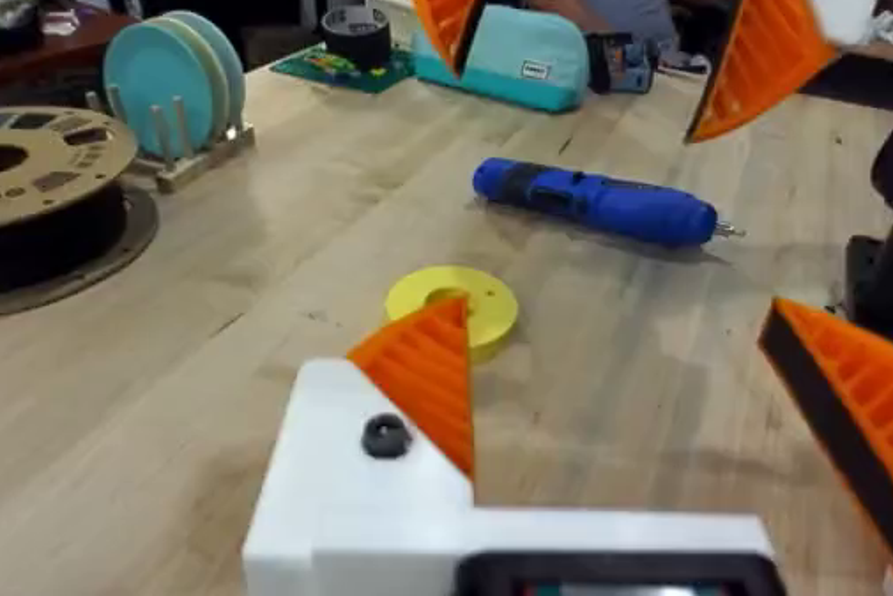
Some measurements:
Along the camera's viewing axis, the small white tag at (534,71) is 0.748 m out.
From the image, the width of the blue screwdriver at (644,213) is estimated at 0.042 m.
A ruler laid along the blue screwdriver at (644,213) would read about 0.238 m.
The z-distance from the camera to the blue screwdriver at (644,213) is 0.514 m.
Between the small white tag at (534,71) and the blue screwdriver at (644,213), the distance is 0.309 m.
